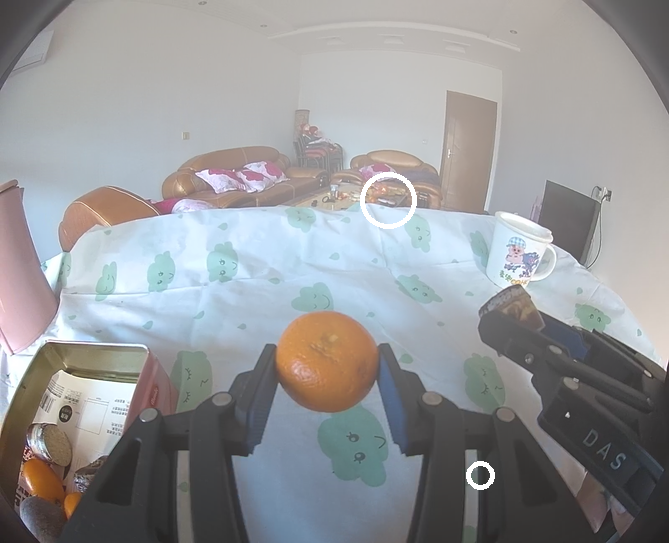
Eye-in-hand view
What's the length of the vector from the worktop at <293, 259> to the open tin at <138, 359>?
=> Straight line: 0.228 m.
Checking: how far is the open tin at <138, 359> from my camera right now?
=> About 0.147 m.
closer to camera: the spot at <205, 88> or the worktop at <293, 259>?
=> The worktop at <293, 259> is closer.
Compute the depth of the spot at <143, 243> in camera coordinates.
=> Roughly 0.298 m from the viewpoint.
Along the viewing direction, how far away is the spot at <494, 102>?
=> Around 2.687 m.
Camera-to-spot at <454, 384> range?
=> Estimated at 0.176 m.
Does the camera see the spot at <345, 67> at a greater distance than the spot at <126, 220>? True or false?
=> true
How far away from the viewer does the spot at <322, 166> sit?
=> Looks like 3.737 m.
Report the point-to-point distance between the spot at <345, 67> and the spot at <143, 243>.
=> I get 4.741 m.
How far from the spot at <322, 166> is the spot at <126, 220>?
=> Best guess: 3.400 m.
